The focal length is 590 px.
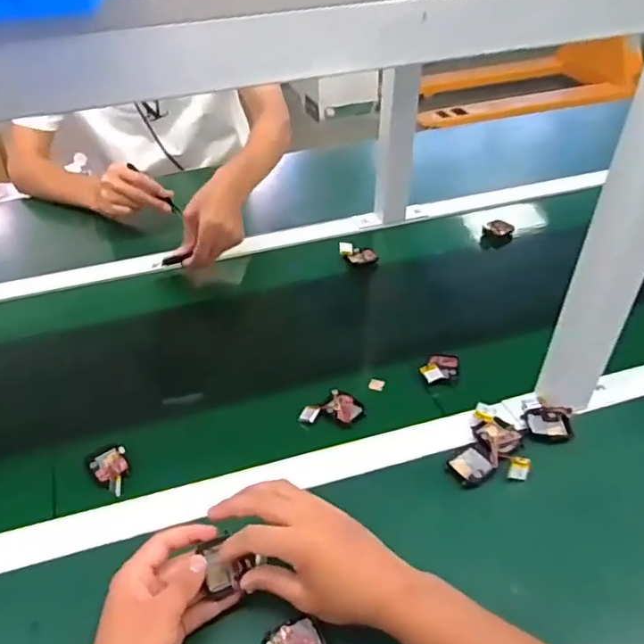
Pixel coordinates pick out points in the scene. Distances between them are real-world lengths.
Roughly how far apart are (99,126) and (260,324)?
517mm

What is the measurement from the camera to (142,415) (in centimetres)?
83.0

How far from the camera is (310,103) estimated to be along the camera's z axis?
2763 millimetres

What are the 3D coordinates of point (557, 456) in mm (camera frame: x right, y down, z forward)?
(229, 132, 587)

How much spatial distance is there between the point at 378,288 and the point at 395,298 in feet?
0.116

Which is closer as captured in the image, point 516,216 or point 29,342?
point 29,342

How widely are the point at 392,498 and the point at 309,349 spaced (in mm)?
358

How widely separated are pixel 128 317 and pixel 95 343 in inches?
2.31

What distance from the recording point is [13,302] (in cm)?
75.6

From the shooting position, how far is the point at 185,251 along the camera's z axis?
0.803m

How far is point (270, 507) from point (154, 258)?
49.0 centimetres

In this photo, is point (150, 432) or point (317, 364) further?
point (317, 364)

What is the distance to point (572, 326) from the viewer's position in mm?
588

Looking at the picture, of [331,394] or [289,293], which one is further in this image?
[289,293]

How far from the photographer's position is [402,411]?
63.3cm

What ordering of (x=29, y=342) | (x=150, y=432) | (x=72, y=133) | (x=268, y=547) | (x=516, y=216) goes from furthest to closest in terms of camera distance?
(x=516, y=216), (x=72, y=133), (x=29, y=342), (x=150, y=432), (x=268, y=547)

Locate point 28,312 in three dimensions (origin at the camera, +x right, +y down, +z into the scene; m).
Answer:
(-0.391, -0.012, 0.761)

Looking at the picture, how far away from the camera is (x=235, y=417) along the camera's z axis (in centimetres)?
62.6

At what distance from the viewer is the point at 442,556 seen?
512mm

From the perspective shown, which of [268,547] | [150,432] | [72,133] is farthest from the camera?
[72,133]

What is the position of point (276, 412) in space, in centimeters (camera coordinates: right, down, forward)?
(-4.9, 9.8, 63.2)

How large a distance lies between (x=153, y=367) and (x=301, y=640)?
49.8 centimetres

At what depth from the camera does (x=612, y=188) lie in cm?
50.4
